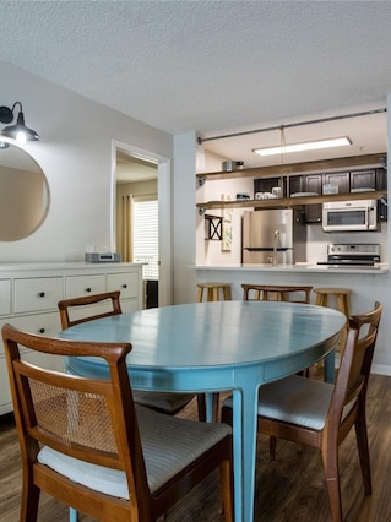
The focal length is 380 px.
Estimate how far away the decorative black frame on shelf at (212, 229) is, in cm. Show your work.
Endpoints: (213, 215), (213, 240)
Actual size ≈ 33.4 cm
Size in pixels = 240 - 215 = 25 px
Distance from the camera = focal length × actual size / size in pixels = 380 × 33.4 / 25 = 507.7 cm
